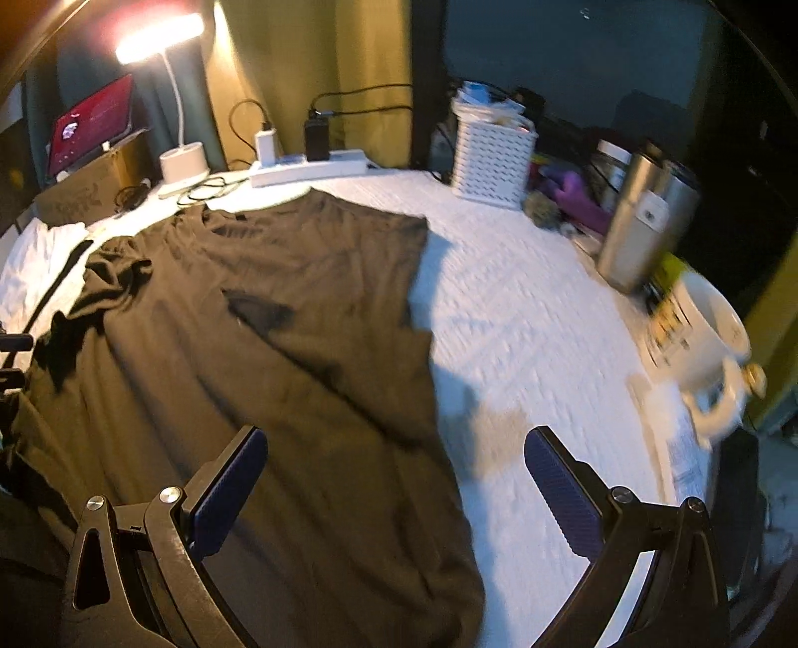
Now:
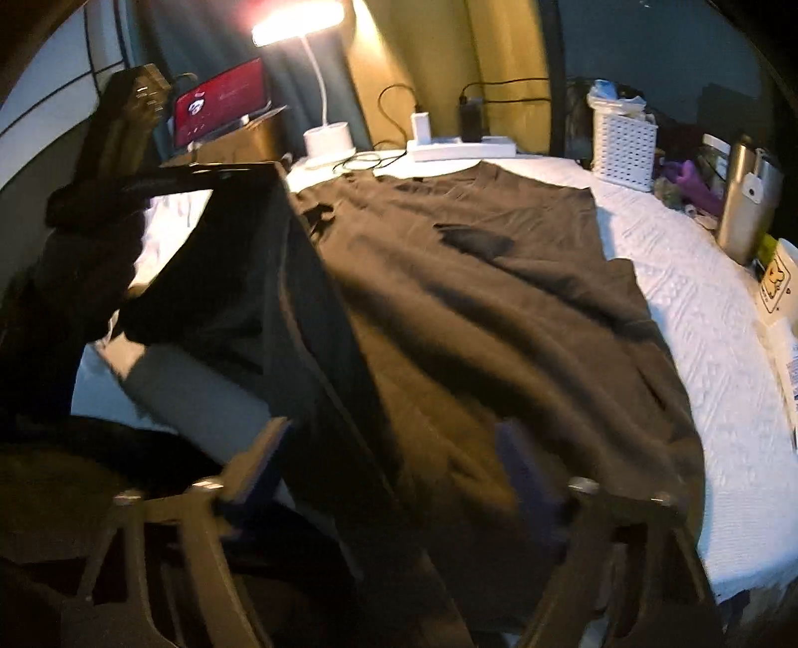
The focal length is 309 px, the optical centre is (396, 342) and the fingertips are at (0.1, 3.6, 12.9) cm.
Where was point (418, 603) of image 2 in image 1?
out of view
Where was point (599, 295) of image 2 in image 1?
[366, 389]
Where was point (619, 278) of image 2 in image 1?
[406, 358]
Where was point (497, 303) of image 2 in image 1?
[251, 400]
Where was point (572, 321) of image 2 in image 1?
[333, 421]
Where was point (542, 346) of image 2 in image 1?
[281, 462]
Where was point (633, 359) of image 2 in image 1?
[396, 475]
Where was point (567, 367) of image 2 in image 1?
[305, 488]
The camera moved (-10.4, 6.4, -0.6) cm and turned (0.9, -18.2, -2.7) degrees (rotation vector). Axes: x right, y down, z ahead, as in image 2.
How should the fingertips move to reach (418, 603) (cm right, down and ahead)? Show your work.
Match in image 1: out of view, so can't triangulate
Depth by eye ~ 9.6 cm
Right of the camera ~ 0.9 cm
Down from the camera ~ 11.1 cm
From the fingertips = (right, down, depth) - fingertips = (0.9, 11.1, 9.6) - (0.1, 3.6, 12.9) = (0.8, 7.5, -3.3) cm
Between the fingers? no
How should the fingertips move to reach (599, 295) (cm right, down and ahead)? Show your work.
Match in image 1: (366, 389)
Lens distortion: too large to triangulate
Depth by eye ~ 18.0 cm
Right of the camera ~ 14.2 cm
Down from the camera ~ -3.3 cm
From the fingertips = (right, down, depth) - fingertips = (14.2, -3.3, 18.0) - (0.1, 3.6, 12.9) = (14.1, -6.9, 5.1) cm
Between the fingers? no
